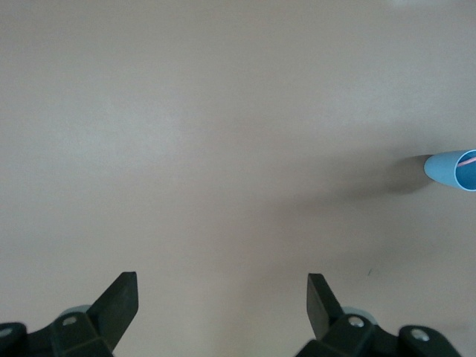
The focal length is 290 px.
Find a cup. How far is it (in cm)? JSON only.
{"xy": [452, 169], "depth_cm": 53.5}
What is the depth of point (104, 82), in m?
0.59
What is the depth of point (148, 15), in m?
0.58
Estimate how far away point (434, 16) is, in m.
0.60
